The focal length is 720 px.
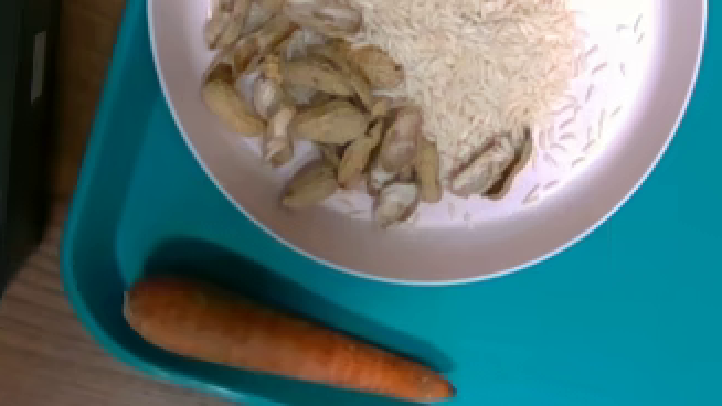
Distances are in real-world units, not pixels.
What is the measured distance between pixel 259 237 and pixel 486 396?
11.7 cm

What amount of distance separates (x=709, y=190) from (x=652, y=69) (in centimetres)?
6.0

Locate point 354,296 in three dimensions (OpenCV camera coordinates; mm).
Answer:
(-1, 38, 291)

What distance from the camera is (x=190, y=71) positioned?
25.5cm

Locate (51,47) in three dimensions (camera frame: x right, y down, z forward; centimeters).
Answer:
(-10.4, -5.4, 26.3)

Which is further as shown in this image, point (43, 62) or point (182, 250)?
point (182, 250)

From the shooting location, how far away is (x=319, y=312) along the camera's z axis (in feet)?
0.964

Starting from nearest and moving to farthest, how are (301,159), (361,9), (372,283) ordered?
(361,9)
(301,159)
(372,283)

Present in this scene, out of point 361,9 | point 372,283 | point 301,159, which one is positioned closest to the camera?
point 361,9

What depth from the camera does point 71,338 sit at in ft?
0.991

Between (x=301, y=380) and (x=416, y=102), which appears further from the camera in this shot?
(x=301, y=380)

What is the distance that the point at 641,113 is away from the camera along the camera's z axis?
253 mm

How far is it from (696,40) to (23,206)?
0.240 m

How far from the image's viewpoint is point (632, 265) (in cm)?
28.3

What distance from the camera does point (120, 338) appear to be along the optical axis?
11.35 inches

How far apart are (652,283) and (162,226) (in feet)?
0.644

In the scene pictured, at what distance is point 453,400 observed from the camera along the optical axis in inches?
11.98

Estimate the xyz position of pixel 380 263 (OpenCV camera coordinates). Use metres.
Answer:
(0.008, 0.023, 0.271)

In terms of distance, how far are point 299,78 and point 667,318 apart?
0.181 meters

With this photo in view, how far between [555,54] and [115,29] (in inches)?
6.14

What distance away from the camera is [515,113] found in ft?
0.841

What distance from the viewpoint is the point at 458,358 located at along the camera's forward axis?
0.978 ft

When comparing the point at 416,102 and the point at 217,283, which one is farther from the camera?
the point at 217,283
